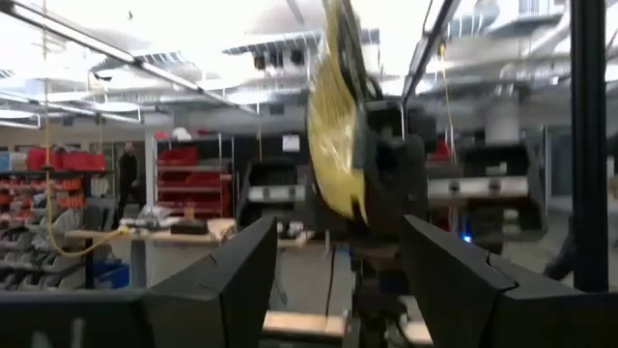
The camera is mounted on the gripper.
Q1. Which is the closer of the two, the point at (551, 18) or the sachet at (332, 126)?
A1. The sachet at (332, 126)

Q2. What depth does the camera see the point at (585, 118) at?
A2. 0.51 metres

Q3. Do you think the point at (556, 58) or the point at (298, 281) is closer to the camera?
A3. The point at (298, 281)

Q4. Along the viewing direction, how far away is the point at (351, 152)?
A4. 0.13 metres

